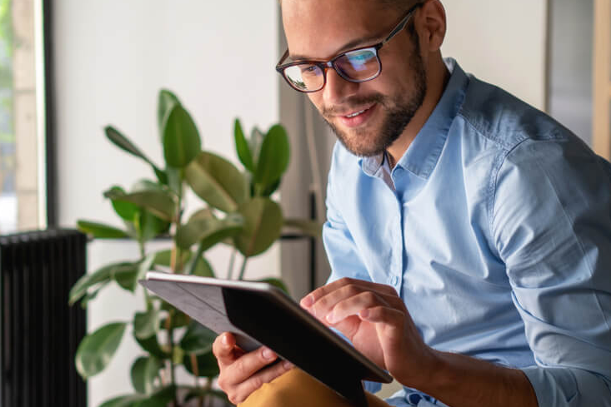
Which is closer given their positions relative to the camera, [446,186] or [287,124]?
[446,186]

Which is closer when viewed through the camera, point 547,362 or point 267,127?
point 547,362

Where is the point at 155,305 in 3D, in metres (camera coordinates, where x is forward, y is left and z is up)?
(2.47, 0.45, -0.31)

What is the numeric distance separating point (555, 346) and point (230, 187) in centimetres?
144

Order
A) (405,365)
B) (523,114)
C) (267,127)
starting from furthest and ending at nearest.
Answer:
(267,127) → (523,114) → (405,365)

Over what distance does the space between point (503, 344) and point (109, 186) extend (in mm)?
1936

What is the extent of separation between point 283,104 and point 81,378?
1124 millimetres

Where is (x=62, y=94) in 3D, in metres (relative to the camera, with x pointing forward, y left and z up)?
(2.90, 0.86, 0.39)

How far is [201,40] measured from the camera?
9.16 ft

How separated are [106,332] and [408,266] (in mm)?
1264

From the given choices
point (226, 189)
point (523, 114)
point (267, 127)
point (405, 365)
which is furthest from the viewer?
point (267, 127)

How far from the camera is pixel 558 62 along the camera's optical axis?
268cm

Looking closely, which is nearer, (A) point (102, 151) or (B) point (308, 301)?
(B) point (308, 301)

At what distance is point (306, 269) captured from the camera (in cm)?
296

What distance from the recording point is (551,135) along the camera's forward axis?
3.70 ft

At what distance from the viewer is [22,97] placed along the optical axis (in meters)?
2.82

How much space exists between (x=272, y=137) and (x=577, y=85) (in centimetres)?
104

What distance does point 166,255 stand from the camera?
2.36 metres

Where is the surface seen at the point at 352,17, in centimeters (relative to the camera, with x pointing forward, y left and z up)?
(121, -7, 27)

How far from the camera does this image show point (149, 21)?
9.28 ft

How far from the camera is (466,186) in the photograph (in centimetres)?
119

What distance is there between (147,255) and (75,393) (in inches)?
27.2

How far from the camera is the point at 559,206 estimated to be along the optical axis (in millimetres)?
1045
